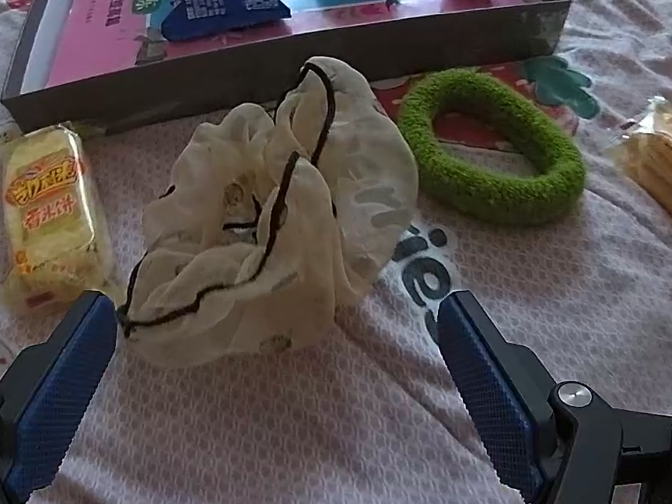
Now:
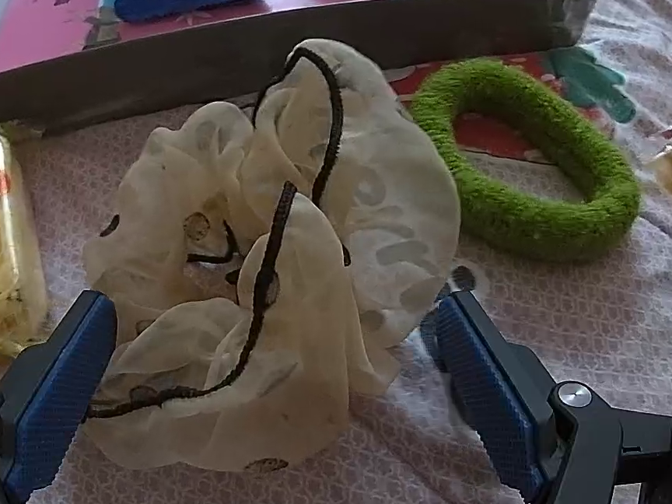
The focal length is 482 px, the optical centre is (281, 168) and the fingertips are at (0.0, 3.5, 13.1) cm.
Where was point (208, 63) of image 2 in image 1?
[239, 76]
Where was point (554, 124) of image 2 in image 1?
[517, 119]
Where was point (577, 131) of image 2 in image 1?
[535, 124]
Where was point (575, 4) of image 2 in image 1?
[548, 18]
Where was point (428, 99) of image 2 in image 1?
[413, 101]
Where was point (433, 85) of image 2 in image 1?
[418, 90]
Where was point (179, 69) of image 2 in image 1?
[216, 81]
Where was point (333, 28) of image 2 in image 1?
[335, 48]
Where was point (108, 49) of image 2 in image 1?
[156, 65]
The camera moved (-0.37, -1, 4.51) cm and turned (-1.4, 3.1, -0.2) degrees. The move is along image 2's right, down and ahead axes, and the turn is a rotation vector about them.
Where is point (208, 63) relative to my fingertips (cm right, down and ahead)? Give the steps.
Same point in image 1: (239, 76)
Lens distortion: small
Corrected for the turn = (239, 76) rotated by (1.4, -3.1, 0.2) degrees = (213, 63)
Disparity in x = 213 − 208 = 5 px, too small to triangulate
Depth ≈ 17.2 cm
Right of the camera = (x − centre x) × depth / focal length = (208 − 281) × 17.2 / 482 = -2.6 cm
Down from the camera = (y − centre y) × depth / focal length = (63 − 168) × 17.2 / 482 = -3.7 cm
From the fingertips = (right, down, depth) − fingertips = (-2.6, -3.7, 17.2) − (0.0, 3.5, 13.1) = (-2.6, -7.2, 4.1) cm
Between the fingers? no
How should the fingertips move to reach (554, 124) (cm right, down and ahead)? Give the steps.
Same point in image 1: (517, 119)
Lens distortion: too large to triangulate
Depth ≈ 14.5 cm
Right of the camera ≈ 9.3 cm
Down from the camera ≈ -1.5 cm
From the fingertips = (right, down, depth) − fingertips = (9.3, -1.5, 14.5) − (0.0, 3.5, 13.1) = (9.3, -5.0, 1.4) cm
Between the fingers? no
